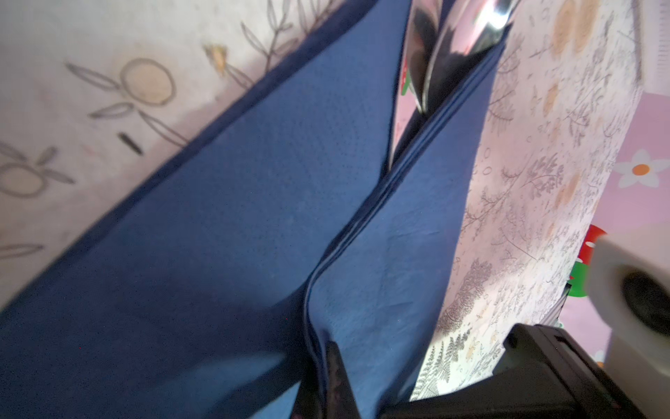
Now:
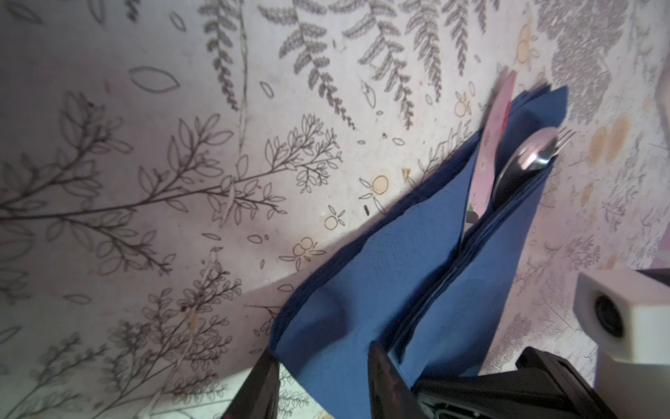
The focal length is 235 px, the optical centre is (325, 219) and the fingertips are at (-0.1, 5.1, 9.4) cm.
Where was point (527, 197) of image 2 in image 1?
[467, 100]
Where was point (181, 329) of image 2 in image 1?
out of view
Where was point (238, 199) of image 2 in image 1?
out of view
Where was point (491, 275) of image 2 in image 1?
[425, 225]
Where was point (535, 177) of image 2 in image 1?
[479, 65]
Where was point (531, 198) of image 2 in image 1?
[474, 100]
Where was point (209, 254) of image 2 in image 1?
out of view
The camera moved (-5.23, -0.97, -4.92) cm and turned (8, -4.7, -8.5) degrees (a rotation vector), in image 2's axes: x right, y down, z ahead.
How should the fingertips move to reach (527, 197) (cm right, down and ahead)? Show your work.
Same point in image 1: (467, 100)
Lens distortion: small
Corrected for the turn = (467, 100) rotated by (-8, 4.7, 8.5) degrees = (500, 156)
Disparity in y = 156 - 197 = -41 px
Pixels from centre = 156 - 219 = -63 px
Depth = (focal length * move down - pixels from centre * move ahead) / disparity = (235 * (-0.97) - (-63) * (-4.92)) / (-41) = (-227.95 - 309.96) / (-41) = -537.91 / (-41) = 13.1 cm
Right of the camera = (x - centre x) * depth / focal length = (527 - 325) * 13.1 / 235 = 11.3 cm
Down from the camera = (y - centre y) * depth / focal length = (197 - 219) * 13.1 / 235 = -1.2 cm
From the fingertips = (right, down, depth) - fingertips = (11.3, -1.2, 13.1) - (-0.1, 5.1, 9.4) = (11.4, -6.3, 3.7) cm
Between the fingers? no
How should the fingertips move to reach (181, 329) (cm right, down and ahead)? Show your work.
Same point in image 1: out of view, so can't triangulate
Estimated depth ≈ 8.0 cm
Right of the camera ≈ -4.9 cm
Down from the camera ≈ 3.5 cm
From the fingertips = (right, down, depth) - fingertips = (-4.9, 3.5, 8.0) - (-0.1, 5.1, 9.4) = (-4.8, -1.6, -1.4) cm
Between the fingers? no
